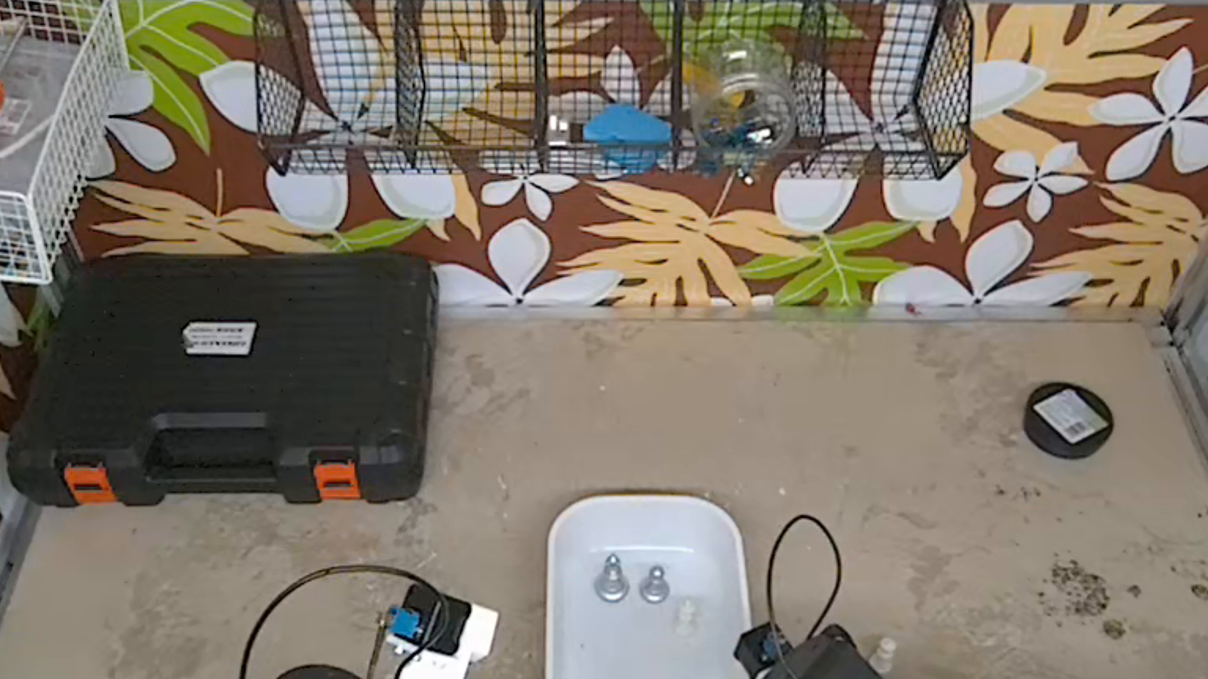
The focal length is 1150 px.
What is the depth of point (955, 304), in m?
1.277
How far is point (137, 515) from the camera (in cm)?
106.4
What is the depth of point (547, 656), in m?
0.908
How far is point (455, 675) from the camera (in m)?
0.636
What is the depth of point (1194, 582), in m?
1.031
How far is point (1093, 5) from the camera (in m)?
1.001
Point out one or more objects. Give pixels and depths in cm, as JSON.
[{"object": "black round tape disc", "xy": [1065, 418], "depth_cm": 112.5}, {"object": "blue object in basket", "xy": [627, 134], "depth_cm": 97.8}, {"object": "black tool case", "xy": [144, 377], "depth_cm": 110.7}, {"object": "clear plastic container", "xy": [744, 103], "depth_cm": 100.2}, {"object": "black wire basket", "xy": [478, 43], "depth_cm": 97.9}]
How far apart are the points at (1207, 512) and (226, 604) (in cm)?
90.4
